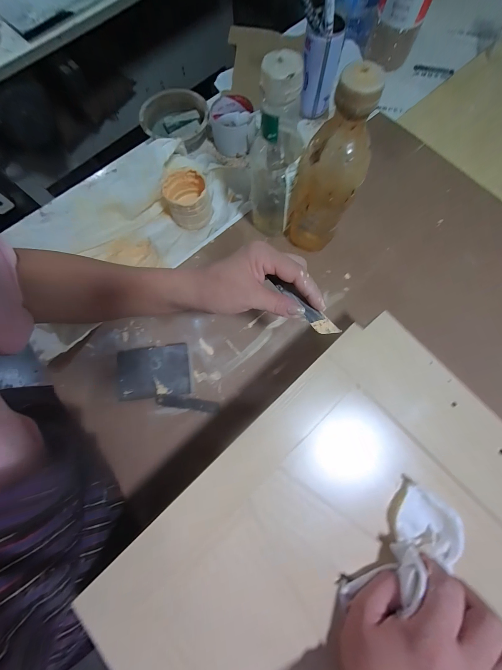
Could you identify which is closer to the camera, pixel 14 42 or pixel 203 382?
pixel 203 382

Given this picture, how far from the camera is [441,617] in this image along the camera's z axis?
17.7 cm

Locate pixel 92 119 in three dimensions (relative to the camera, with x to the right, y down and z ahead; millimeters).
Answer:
(-640, -868, 997)

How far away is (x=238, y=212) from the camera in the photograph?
42.9 cm

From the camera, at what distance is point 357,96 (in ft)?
0.695

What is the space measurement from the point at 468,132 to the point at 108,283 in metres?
0.674

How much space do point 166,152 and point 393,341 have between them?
1.392 ft

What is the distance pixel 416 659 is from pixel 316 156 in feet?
1.432

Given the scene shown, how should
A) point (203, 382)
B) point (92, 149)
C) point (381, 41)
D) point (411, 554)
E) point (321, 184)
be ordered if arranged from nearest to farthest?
point (411, 554), point (321, 184), point (203, 382), point (381, 41), point (92, 149)

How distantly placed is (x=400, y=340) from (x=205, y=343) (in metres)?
0.260

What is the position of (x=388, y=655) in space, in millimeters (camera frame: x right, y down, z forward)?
(100, 233, 180)

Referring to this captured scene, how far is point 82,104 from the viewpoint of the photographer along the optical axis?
2.881 feet

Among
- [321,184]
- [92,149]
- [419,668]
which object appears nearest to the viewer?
[419,668]

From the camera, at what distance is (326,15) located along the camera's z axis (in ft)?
1.283

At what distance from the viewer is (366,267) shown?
39.7 centimetres

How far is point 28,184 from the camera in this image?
1.071 meters

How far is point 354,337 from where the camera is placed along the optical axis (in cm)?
28.6

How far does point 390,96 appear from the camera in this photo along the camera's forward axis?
1.669 ft

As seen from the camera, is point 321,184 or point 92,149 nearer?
point 321,184

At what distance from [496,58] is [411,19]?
0.637 ft

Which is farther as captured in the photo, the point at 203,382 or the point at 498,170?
the point at 498,170

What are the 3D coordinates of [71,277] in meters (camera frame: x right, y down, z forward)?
(-0.187, -0.060, 0.258)

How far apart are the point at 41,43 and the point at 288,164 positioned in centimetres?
72.0
